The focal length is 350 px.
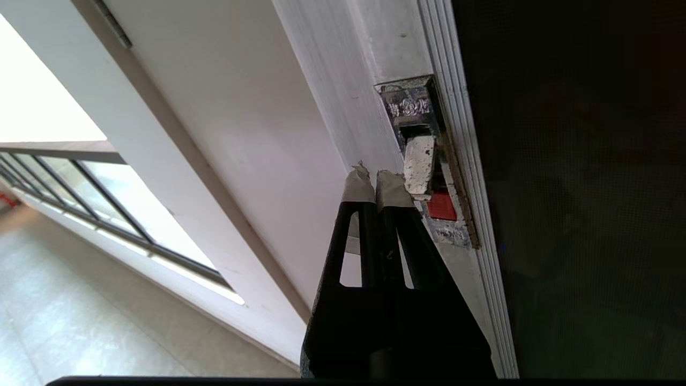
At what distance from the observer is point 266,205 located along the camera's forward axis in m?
0.751

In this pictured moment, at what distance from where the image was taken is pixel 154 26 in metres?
0.535

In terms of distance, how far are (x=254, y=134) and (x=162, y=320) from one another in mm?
2250

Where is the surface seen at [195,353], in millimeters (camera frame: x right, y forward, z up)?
(-882, 2042, -939)

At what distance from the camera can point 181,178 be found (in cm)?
83.3

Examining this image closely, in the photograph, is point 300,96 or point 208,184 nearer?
point 300,96

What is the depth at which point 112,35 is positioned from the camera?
0.613 meters

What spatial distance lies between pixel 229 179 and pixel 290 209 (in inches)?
6.59

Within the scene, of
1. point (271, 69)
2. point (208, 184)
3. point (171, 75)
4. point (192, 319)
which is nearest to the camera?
point (271, 69)

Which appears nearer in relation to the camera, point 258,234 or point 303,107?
point 303,107

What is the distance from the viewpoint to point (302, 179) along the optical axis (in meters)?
0.604

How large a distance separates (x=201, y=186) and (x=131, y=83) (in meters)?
0.253

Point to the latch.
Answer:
(429,182)

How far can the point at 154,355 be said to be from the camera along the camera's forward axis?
2.120 m

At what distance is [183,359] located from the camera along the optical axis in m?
2.035

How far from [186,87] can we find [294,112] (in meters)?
0.237

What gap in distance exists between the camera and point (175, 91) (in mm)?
636

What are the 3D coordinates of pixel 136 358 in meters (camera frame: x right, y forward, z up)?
(-1.301, 2.153, -1.030)
